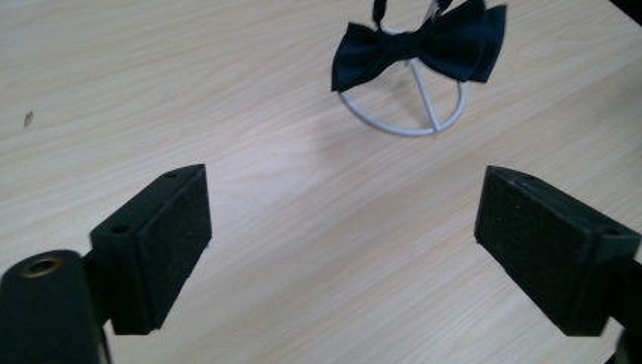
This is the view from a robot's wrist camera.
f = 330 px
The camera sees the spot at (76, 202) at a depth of 23.8 cm.
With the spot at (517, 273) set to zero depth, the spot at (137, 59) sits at 21.6 cm.
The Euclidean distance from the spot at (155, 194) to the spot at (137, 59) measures 27.9 cm.
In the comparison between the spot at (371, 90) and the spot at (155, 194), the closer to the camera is the spot at (155, 194).
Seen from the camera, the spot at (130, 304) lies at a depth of 6.8 cm.
